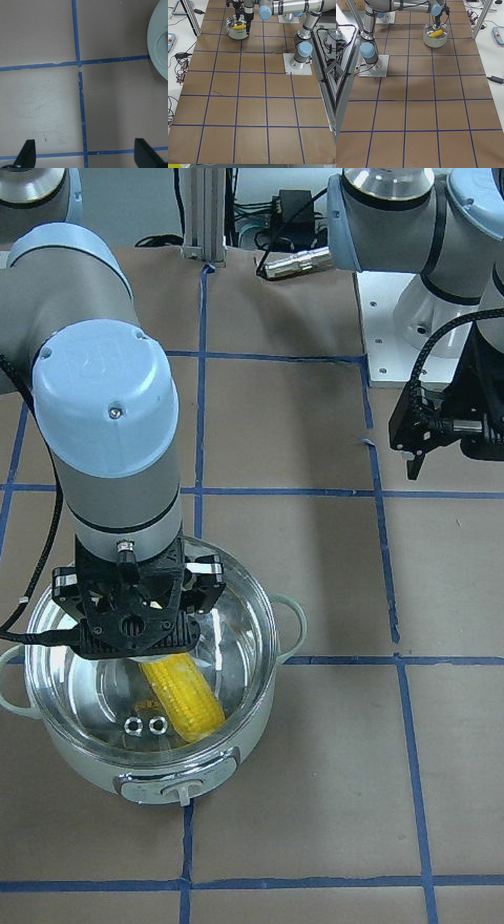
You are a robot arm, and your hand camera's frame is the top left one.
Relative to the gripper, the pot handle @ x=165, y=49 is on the right.
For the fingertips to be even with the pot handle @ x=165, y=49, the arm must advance 5.3 inches.
